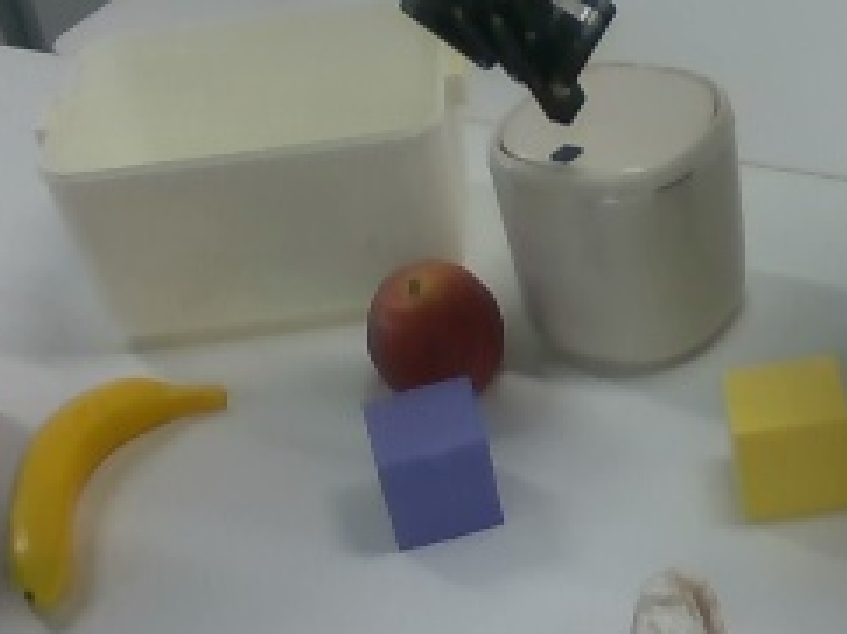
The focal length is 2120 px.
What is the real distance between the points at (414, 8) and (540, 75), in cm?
7.5
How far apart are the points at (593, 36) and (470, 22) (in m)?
0.068
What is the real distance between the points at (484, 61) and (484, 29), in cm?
3.8
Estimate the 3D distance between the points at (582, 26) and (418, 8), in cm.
10.5
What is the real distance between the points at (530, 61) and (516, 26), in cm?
2.6
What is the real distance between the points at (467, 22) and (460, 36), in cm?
3.7
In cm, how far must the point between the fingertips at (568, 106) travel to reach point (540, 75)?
5.0
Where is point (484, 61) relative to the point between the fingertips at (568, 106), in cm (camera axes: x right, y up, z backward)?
-4.3, 2.2, 3.1
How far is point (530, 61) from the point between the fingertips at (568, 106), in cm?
7.0
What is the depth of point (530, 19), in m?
1.059
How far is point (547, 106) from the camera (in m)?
1.137
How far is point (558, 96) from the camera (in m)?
1.128
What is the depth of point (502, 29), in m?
1.064
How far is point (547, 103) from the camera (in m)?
1.136
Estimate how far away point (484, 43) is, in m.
1.093
